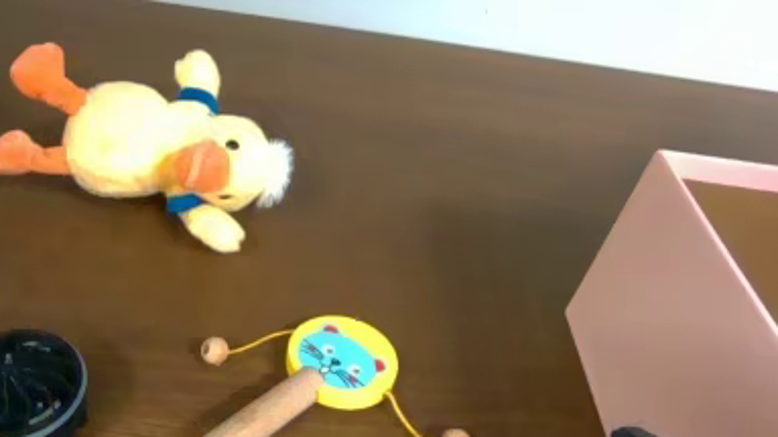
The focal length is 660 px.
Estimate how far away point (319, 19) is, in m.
0.598
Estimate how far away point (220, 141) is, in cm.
33.8
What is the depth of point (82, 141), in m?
0.335
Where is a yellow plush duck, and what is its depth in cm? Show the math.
Location: (149, 147)
Edges: (14, 83), (289, 178)
Size in the image = sqrt((289 - 14)^2 + (178 - 83)^2) = 291 px
Actual size: about 15.3 cm
Depth = focal length * actual size / size in the image = 660 * 15.3 / 291 = 34.7 cm
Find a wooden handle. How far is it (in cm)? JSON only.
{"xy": [246, 427], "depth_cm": 25.1}
